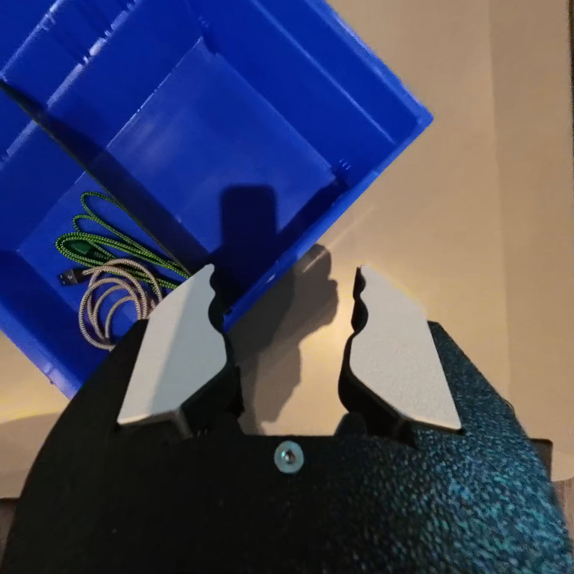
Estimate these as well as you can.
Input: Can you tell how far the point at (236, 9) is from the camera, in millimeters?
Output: about 155 millimeters
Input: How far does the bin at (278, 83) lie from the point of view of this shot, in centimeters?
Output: about 18.1 centimeters
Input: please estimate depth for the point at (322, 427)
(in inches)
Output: about 9.3 inches
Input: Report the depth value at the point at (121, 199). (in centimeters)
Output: about 22.1 centimeters
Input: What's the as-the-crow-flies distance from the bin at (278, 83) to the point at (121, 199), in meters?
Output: about 0.163 meters
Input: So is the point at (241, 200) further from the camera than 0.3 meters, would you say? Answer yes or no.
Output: no
